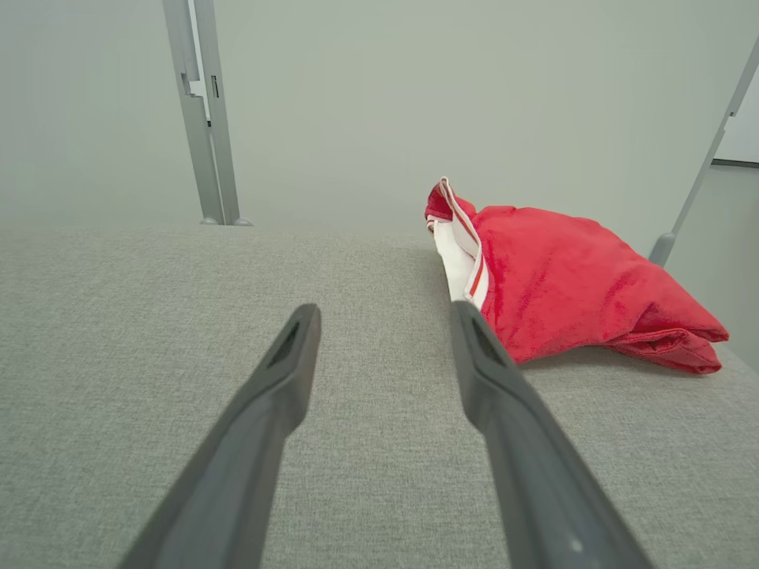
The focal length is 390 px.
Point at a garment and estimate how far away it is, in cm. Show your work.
Pixel: (564, 291)
Edges: (442, 258), (724, 340)
Apparent size = sqrt((724 - 442)**2 + (340 - 258)**2) = 294 px
Physical size ~ 20.9 cm
Distance = focal length * physical size / apparent size = 390 * 20.9 / 294 = 27.7 cm
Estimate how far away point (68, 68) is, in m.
0.635
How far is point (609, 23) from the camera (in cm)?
63.5
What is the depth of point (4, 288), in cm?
33.5
